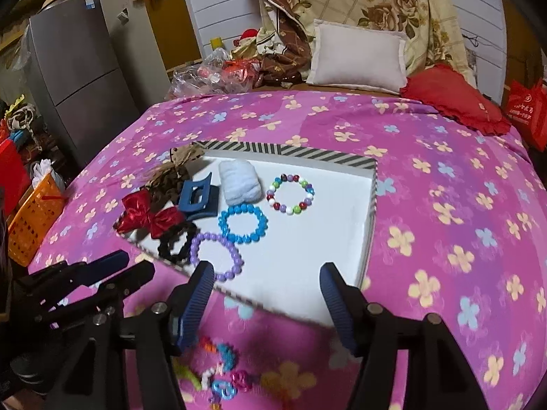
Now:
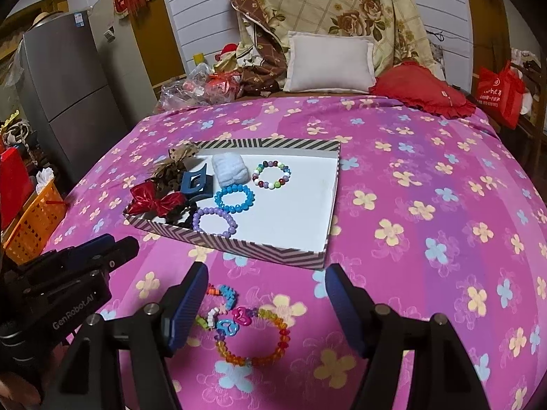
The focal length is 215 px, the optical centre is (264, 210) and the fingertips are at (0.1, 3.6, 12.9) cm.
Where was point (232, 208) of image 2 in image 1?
[239, 238]
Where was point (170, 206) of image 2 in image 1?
[166, 225]
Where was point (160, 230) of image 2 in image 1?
[152, 256]
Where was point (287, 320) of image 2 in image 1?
[292, 391]
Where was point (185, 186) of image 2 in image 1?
[184, 200]
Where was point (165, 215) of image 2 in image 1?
[158, 236]
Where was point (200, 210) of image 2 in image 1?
[200, 235]
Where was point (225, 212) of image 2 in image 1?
[229, 243]
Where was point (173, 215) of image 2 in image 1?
[168, 237]
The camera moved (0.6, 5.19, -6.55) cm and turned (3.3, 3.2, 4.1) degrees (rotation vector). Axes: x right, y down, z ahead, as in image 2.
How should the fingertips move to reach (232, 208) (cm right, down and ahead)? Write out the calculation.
Match in image 1: (239, 238)
Lens distortion: small
With the camera's turn undone = (239, 238) rotated by (-3.3, -3.2, -4.1) degrees = (229, 253)
Disparity in y = 253 - 208 = 45 px
Pixels from centre = 253 - 210 = 43 px
Depth = (focal length × move down - pixels from centre × move ahead) / disparity = (215 × 5.19 - 43 × (-6.55)) / 45 = (1115.85 - (-281.65)) / 45 = 1397.5 / 45 = 31.1 cm
Right of the camera = (x - centre x) × depth / focal length = (232 - 264) × 31.1 / 215 = -4.6 cm
Down from the camera = (y - centre y) × depth / focal length = (208 - 210) × 31.1 / 215 = -0.3 cm
From the fingertips = (right, down, depth) - fingertips = (-4.6, -0.3, 31.1) - (0.1, 3.6, 12.9) = (-4.7, -3.9, 18.2) cm
Would the fingertips close on that exact spot? no
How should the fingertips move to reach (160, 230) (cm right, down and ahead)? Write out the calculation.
Match in image 1: (152, 256)
Lens distortion: too large to triangulate
Depth by eye ≈ 29.1 cm
Right of the camera ≈ -15.4 cm
Down from the camera ≈ 2.9 cm
From the fingertips = (right, down, depth) - fingertips = (-15.4, 2.9, 29.1) - (0.1, 3.6, 12.9) = (-15.5, -0.7, 16.2) cm
Would the fingertips close on that exact spot? no
